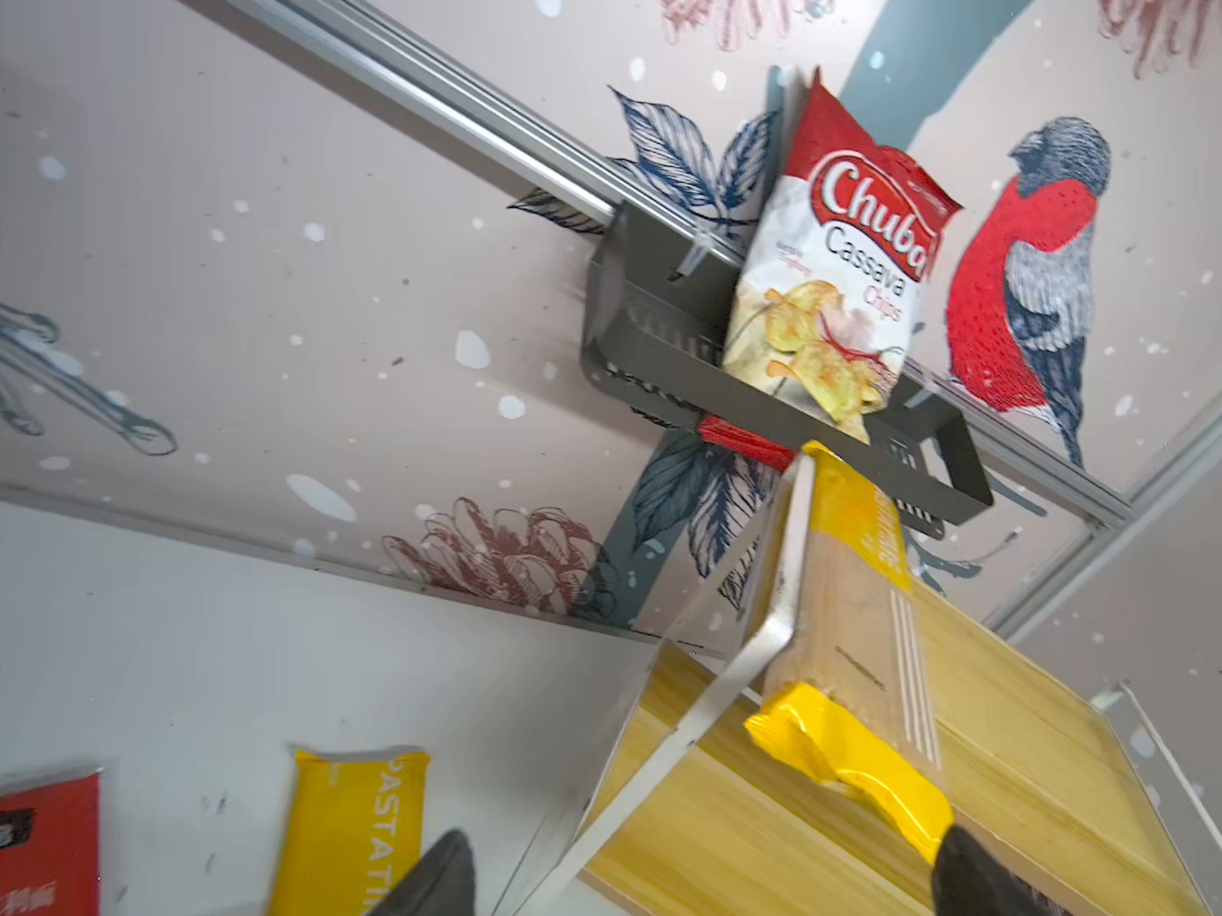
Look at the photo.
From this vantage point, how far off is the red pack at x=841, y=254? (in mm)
around 463 millimeters

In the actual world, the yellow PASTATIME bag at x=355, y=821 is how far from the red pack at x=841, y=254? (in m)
around 0.527 meters

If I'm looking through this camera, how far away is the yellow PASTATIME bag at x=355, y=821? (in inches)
around 16.3 inches

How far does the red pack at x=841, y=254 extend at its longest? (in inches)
around 8.5 inches

